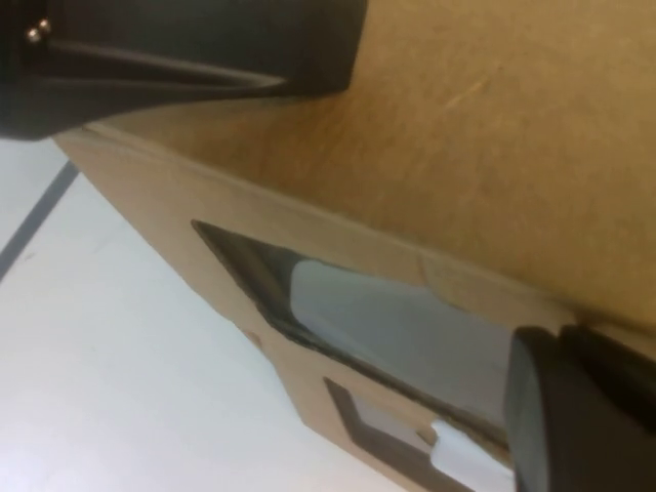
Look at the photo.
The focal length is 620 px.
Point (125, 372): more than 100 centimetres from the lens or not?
No
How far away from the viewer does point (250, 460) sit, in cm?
Close to 42.4 centimetres.
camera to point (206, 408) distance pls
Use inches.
That's 18.1 inches.
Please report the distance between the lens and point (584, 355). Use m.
I'd estimate 0.099 metres.
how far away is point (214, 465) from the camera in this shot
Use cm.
I'd say 43.1 centimetres.
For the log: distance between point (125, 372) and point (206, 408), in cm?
roughly 8.7 centimetres
